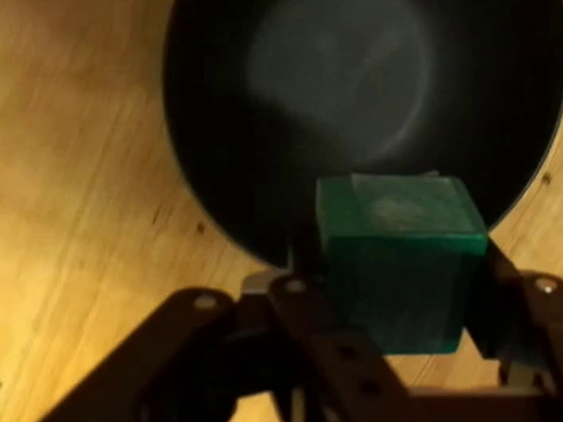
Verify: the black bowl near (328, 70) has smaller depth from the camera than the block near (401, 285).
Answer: no
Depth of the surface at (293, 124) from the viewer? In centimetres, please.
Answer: 29.2
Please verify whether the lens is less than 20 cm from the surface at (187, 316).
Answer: yes
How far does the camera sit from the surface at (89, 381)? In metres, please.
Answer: 0.094
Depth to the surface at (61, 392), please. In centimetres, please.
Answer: 32.6
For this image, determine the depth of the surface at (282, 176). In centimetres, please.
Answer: 29.1
